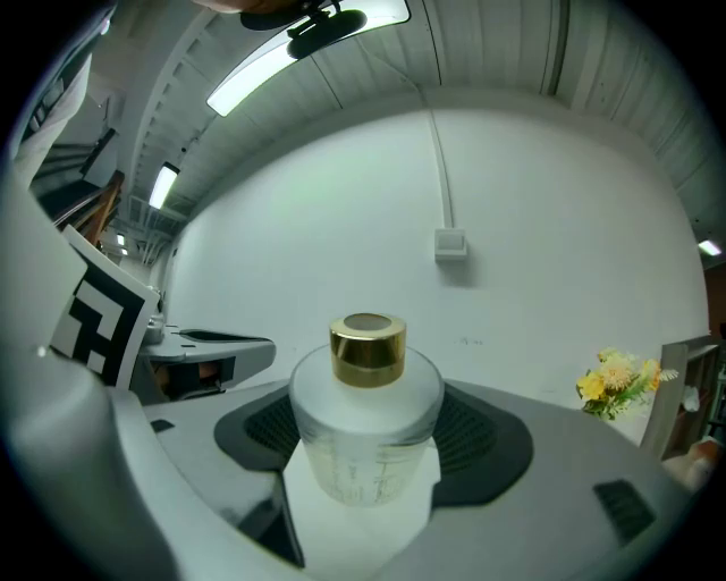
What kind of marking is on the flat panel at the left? A blocky black-and-white pattern
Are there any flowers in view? Yes, on the right
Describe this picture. A fisheye view shows a clear bottle with a gold cap between grey gripper fingers, with a white wall behind it, lights overhead and flowers to the right.
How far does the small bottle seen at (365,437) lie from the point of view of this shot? That's 0.052 m.
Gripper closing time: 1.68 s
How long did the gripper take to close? 1.68 s
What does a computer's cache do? It keeps recently or often used data close at hand so it can be reached faster.
